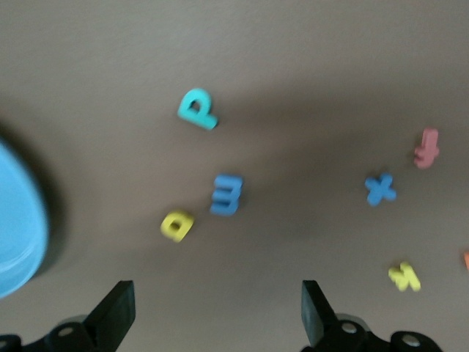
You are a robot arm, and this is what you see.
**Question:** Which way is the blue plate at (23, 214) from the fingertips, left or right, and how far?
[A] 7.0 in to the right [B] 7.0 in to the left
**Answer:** [B]

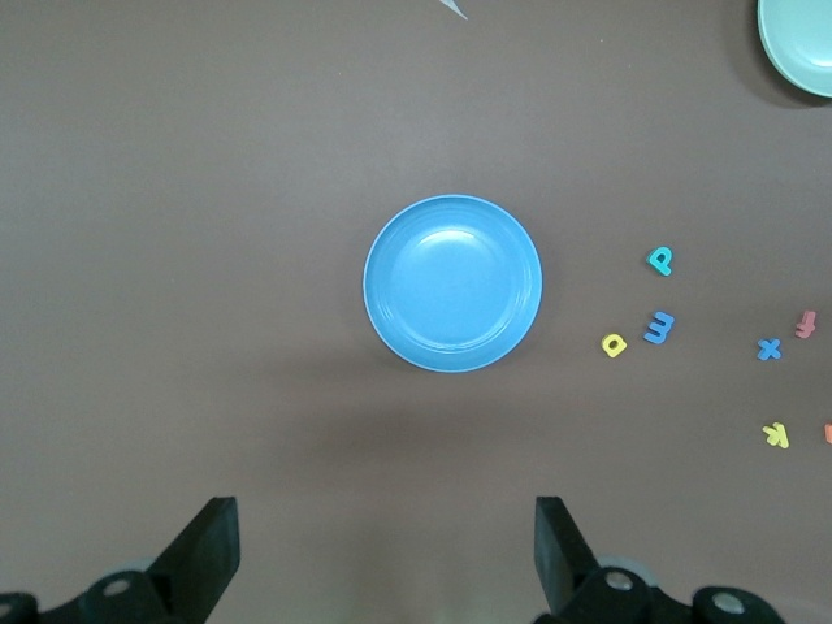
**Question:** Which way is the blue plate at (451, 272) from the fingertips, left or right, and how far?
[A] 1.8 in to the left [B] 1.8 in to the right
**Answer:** [B]

